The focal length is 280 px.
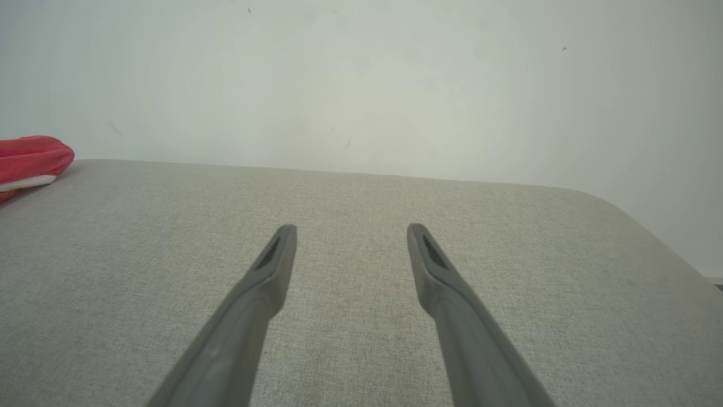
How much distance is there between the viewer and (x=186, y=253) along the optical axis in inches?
9.99

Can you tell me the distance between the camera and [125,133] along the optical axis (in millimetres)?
609

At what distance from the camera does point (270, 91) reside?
534 mm

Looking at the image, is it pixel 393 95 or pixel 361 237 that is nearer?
pixel 361 237

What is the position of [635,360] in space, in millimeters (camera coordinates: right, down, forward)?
(188, 94, 184)

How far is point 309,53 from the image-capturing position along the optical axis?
1.619 feet

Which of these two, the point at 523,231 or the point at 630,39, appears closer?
the point at 523,231

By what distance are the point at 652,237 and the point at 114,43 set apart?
37.04 inches

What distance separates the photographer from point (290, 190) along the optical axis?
366 mm

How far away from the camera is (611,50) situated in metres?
0.432

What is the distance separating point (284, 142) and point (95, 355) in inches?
18.98

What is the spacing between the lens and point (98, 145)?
0.631 m

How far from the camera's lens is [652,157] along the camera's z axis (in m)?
0.502

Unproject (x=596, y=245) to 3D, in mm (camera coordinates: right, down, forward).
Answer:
(250, 21, 294)

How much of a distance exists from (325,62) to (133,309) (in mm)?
476

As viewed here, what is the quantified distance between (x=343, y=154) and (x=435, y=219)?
32.5 centimetres

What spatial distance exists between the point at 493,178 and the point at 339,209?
0.390 metres

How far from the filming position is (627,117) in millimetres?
479

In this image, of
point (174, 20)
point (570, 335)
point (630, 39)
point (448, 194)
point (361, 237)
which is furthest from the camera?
point (174, 20)

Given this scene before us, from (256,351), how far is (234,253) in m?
0.205

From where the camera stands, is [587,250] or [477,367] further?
[587,250]

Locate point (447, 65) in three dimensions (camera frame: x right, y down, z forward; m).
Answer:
(0.145, -0.278, 0.479)

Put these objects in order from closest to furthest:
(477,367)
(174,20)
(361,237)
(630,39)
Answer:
(477,367)
(361,237)
(630,39)
(174,20)
